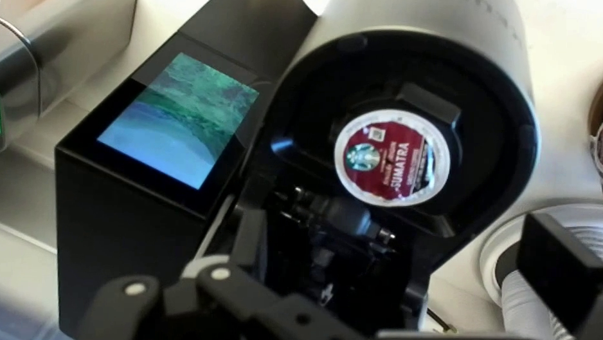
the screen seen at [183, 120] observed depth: 0.26 m.
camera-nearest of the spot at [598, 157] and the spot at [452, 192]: The spot at [452, 192].
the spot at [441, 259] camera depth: 0.24 m.
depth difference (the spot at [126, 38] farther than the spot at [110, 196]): 0.33 m.
